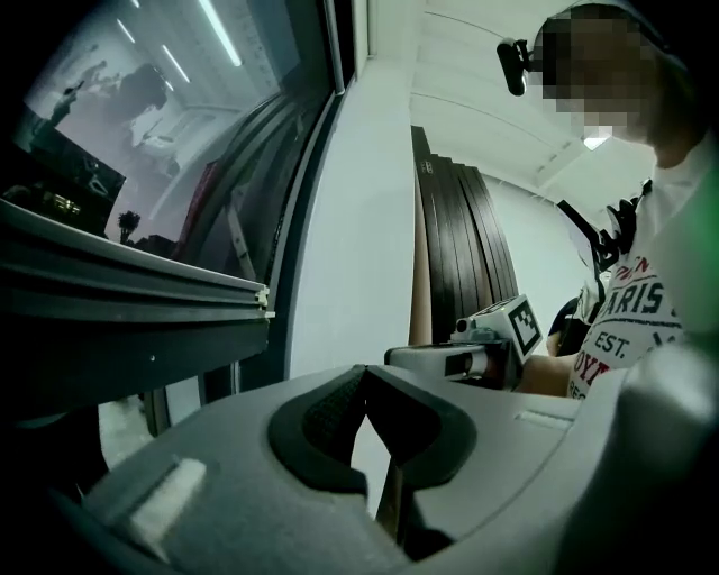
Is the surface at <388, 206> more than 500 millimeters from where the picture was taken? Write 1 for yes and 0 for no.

0

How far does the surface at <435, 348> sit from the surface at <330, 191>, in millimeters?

roughly 410 millimeters

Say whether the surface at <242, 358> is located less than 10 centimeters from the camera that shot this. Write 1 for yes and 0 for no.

0

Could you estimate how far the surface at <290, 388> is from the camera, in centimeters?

roughly 7.2 centimeters

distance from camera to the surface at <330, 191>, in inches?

roughly 15.4 inches

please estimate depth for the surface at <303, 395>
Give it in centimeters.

roughly 6.5 centimeters

